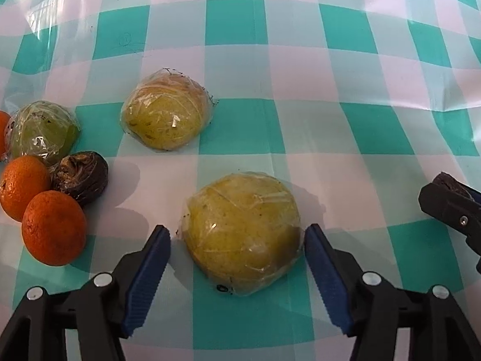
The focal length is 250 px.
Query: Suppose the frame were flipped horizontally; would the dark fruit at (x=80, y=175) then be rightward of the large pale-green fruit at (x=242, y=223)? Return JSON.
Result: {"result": "yes"}
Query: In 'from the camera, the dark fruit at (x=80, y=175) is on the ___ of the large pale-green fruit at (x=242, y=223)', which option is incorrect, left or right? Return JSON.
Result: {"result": "right"}
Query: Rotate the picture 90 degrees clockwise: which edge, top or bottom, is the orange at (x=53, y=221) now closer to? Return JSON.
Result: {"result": "top"}
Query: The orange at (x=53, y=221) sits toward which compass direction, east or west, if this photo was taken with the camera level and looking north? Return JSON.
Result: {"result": "west"}
